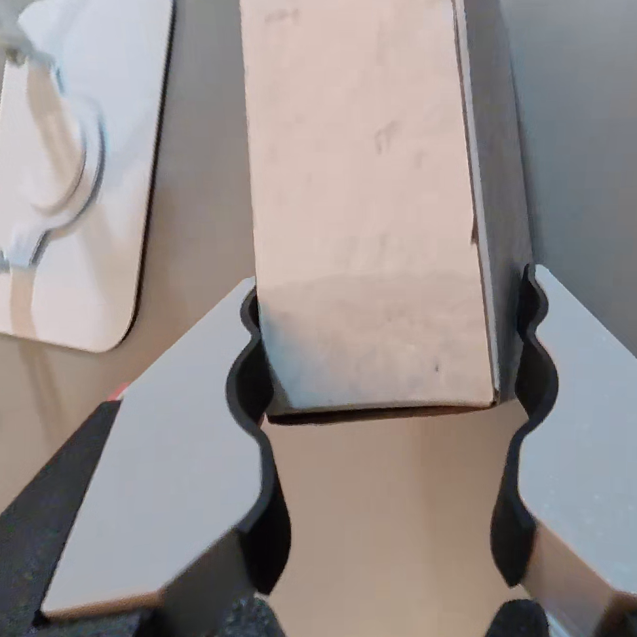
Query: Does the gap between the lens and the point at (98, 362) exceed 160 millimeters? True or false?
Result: true
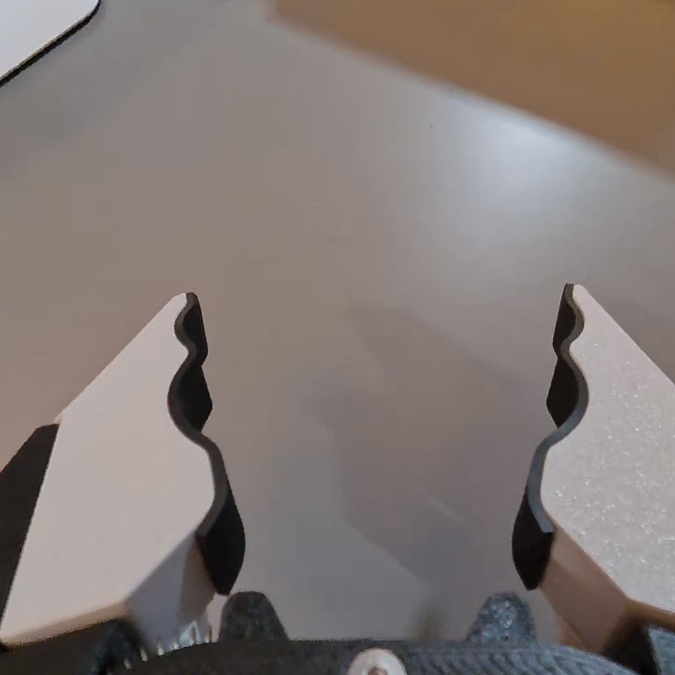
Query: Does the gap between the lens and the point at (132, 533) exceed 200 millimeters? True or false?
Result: false
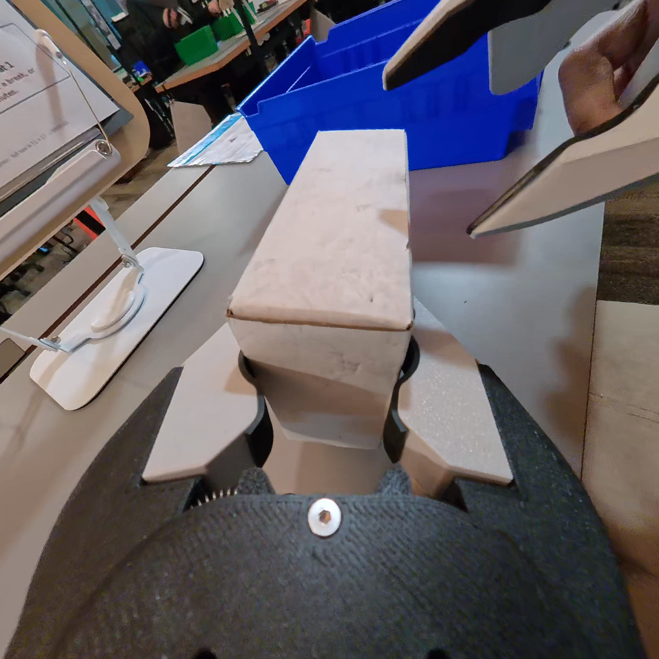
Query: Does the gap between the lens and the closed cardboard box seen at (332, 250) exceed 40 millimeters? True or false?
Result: true
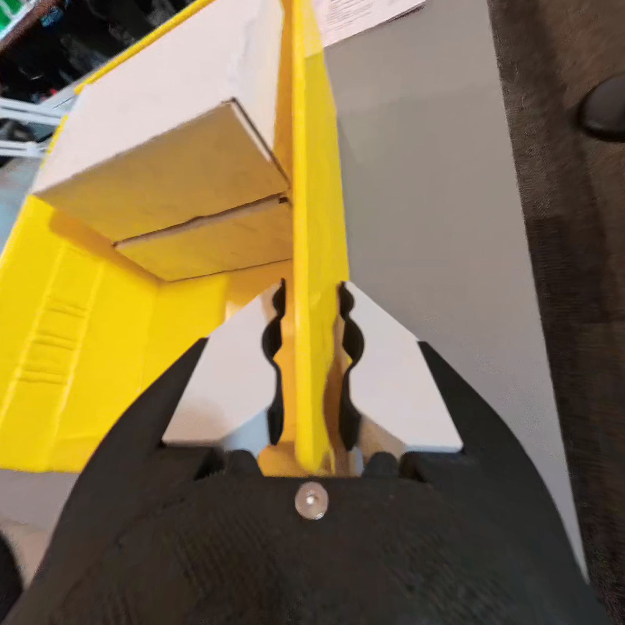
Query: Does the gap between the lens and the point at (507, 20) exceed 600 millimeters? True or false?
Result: true
